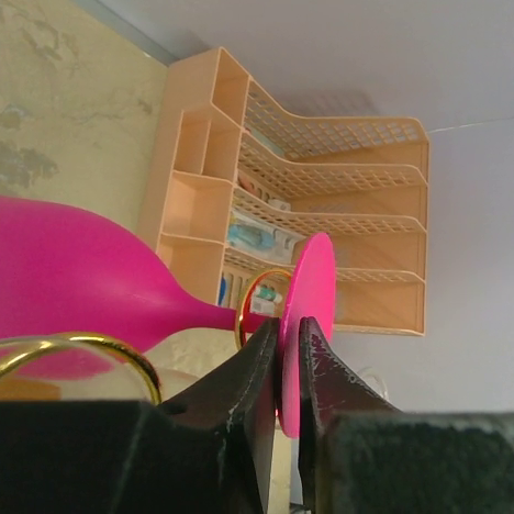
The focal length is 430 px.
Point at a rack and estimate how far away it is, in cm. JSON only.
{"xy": [348, 174], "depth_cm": 67.6}
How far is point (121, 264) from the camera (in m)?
0.16
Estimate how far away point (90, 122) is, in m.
0.47
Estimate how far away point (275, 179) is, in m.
0.71
